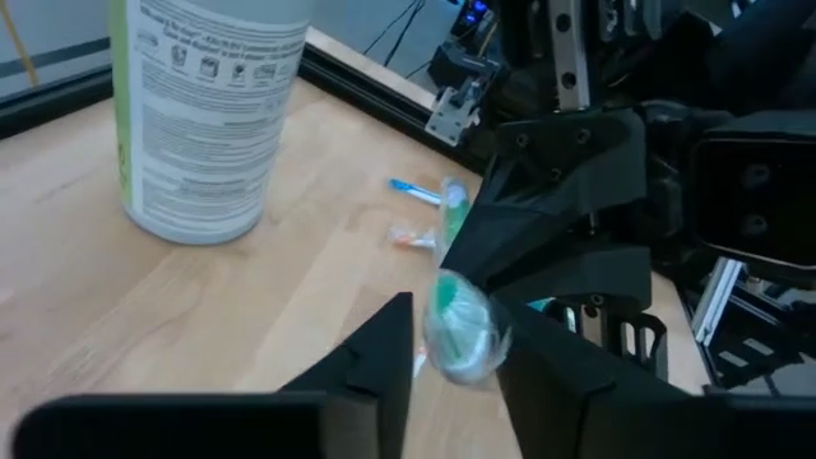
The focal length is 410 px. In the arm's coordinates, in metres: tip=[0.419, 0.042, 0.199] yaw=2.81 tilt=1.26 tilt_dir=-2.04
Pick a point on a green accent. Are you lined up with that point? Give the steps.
Green accent: pixel (120, 46)
Where the gripper would land if it went straight down: below the image
Gap right in the image ~ -0.166 m
Gap up in the image ~ 0.167 m
Image right, in the arm's axes = (cos(yaw), sin(yaw)) = (cos(2.81), sin(2.81)) = (-0.946, 0.326)
Image up, in the arm's axes = (-sin(yaw), cos(yaw)) = (-0.326, -0.946)
Move = gap right * image right + gap up * image up = -0.166 * (-0.946, 0.326) + 0.167 * (-0.326, -0.946) = (0.103, -0.212) m
Goal = tip + move = (0.419, 0.042) + (0.103, -0.212) = (0.522, -0.170) m
Length of the move = sqrt(0.103**2 + (-0.212)**2) = 0.236 m
Lined up (within 0.02 m)? 0.236 >= 0.02, so no
